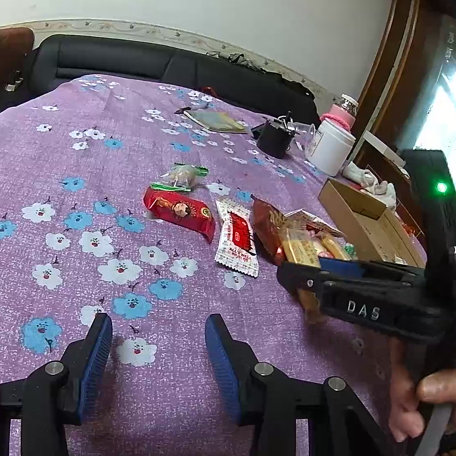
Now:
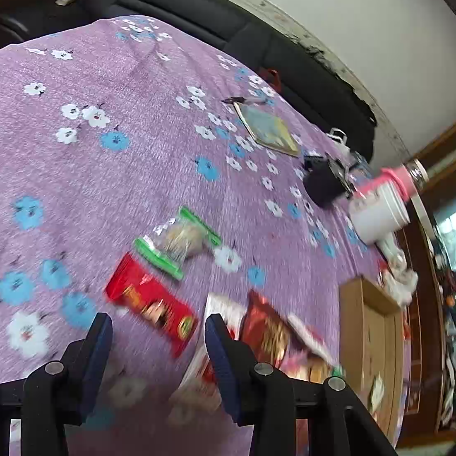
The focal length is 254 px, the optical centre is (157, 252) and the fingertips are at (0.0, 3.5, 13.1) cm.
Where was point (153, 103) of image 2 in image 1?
[128, 122]
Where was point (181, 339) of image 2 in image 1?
[206, 218]
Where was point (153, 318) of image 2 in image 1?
[182, 210]
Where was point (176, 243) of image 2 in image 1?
[180, 178]
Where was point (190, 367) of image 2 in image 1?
[221, 235]
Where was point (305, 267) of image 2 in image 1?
[281, 188]
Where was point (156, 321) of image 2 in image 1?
[184, 212]
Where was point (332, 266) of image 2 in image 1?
[305, 187]
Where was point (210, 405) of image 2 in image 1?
[251, 267]
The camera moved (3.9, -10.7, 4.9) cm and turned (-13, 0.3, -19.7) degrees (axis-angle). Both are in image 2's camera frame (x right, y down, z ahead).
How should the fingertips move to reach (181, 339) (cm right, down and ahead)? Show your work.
In image 1: (206, 218)
Lens distortion: small
Without the rotation = (206, 218) rotated by (13, -0.3, 19.7) degrees = (226, 177)
Disparity in y = 177 − 339 = -162 px
Pixels from centre = 177 − 252 = -75 px
Depth = (focal length × move down − pixels from centre × move ahead) ÷ disparity = (254 × (-10.7) − (-75) × 4.9) ÷ (-162) = (-2717.8 − (-367.5)) ÷ (-162) = -2350.3 ÷ (-162) = 14.5 cm
Right of the camera ≈ 1.4 cm
Down from the camera ≈ 5.2 cm
Offset = (right, down, depth) − fingertips = (1.4, 5.2, 14.5) − (0.0, 3.5, 13.1) = (1.4, 1.7, 1.4) cm
Would the fingertips close on that exact spot? no
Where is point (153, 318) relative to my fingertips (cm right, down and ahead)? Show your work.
In image 1: (182, 210)
Lens distortion: small
Without the rotation = (182, 210) rotated by (13, -0.3, 19.7) degrees = (206, 160)
Disparity in y = 160 − 318 = -158 px
Pixels from centre = 160 − 252 = -92 px
Depth = (focal length × move down − pixels from centre × move ahead) ÷ disparity = (254 × (-10.7) − (-92) × 4.9) ÷ (-158) = (-2717.8 − (-450.8)) ÷ (-158) = -2267 ÷ (-158) = 14.3 cm
Right of the camera = (x − centre x) × depth ÷ focal length = (153 − 157) × 14.3 ÷ 254 = -0.2 cm
Down from the camera = (y − centre y) × depth ÷ focal length = (318 − 252) × 14.3 ÷ 254 = 3.7 cm
Offset = (right, down, depth) − fingertips = (-0.2, 3.7, 14.3) − (0.0, 3.5, 13.1) = (-0.2, 0.2, 1.2) cm
Would the fingertips close on that exact spot? maybe
